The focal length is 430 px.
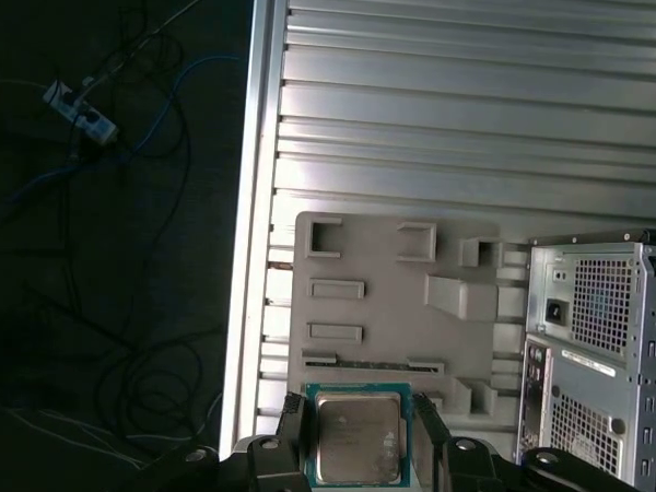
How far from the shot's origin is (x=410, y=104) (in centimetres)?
47.6

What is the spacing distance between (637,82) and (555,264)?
0.234 metres

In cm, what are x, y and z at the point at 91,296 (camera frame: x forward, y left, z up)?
(128.8, 71.2, -15.3)

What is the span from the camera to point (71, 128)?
1300 millimetres

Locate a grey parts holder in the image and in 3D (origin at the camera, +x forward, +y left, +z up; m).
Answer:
(393, 288), at (0.460, -0.069, -0.045)

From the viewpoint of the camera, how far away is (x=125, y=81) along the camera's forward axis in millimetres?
1315

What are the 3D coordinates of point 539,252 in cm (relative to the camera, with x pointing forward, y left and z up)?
(45.6, -22.3, -0.6)

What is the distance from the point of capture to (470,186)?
47.3cm

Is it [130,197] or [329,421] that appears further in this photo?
[130,197]

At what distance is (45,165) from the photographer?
1.292 m

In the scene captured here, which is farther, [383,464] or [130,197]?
[130,197]

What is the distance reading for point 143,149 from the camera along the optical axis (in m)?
1.308

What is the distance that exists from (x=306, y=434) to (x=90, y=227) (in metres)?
1.365

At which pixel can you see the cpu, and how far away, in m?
[356,437], 0.138 m

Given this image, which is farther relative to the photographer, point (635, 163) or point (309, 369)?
point (635, 163)

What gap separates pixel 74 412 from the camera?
128.9 cm

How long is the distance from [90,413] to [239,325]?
3.673 feet

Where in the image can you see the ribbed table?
[469, 112]

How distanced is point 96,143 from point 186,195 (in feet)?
1.031

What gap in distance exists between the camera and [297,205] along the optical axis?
0.471 meters
